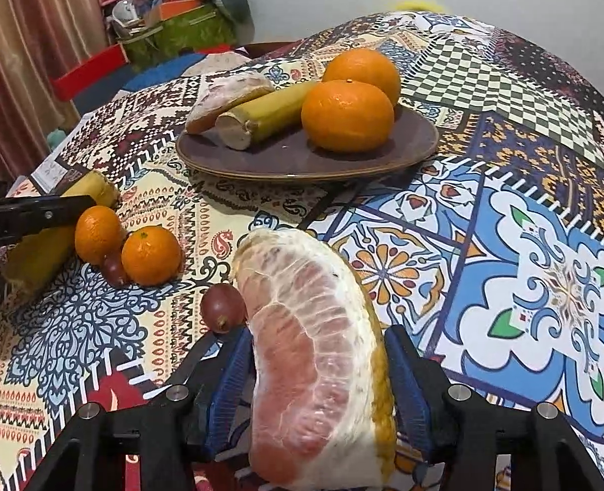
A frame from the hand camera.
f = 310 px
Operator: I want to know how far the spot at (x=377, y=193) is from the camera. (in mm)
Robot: Estimated at 170 mm.
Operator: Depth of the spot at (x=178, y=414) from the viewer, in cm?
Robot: Roughly 6.7 cm from the viewpoint.
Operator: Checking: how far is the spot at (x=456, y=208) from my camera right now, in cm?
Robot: Approximately 15.7 cm.
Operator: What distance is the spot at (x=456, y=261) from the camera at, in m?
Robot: It's roughly 0.138 m from the lens.
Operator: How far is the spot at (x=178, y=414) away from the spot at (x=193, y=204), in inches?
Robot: Just about 5.9 in.
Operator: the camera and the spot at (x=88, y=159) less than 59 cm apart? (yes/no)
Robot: yes
